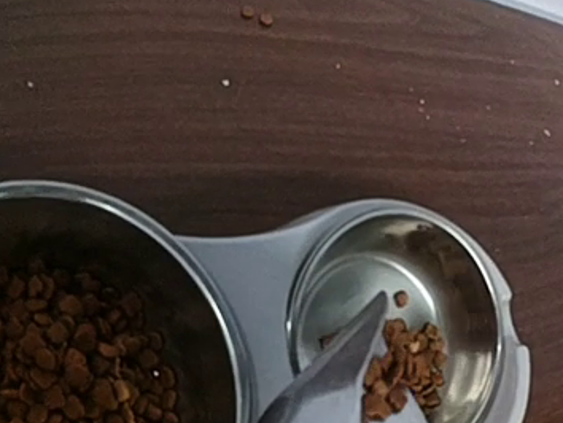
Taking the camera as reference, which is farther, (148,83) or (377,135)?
(377,135)

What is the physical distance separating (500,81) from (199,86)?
0.870ft

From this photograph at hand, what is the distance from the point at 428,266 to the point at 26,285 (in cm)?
18.6

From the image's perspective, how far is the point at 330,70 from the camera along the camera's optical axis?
0.348 m

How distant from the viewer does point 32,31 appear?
0.919 feet

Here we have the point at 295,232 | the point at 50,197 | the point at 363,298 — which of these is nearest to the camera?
the point at 50,197

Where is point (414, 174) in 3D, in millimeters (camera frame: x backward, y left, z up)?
(-334, -84, 25)

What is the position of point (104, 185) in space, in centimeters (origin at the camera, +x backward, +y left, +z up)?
(-25.6, 8.7, 1.4)

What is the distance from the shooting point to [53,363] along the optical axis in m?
0.165

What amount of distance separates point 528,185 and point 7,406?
1.203ft

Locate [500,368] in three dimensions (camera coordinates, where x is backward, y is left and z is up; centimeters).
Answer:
(-24.0, -10.7, -7.7)

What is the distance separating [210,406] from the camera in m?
0.181

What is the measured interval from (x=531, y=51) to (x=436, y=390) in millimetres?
375

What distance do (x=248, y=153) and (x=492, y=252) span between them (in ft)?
0.558

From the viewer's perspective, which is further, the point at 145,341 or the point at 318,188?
the point at 318,188

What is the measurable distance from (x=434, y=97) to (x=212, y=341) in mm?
270

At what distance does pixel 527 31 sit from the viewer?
49.0 cm

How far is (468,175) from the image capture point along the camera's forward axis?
13.94 inches

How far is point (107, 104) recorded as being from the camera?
0.276 metres

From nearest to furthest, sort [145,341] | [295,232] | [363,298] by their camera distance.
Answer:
[145,341] < [295,232] < [363,298]

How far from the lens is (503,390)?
0.232 m

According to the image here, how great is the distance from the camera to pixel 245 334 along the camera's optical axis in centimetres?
19.3

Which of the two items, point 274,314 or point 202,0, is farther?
point 202,0
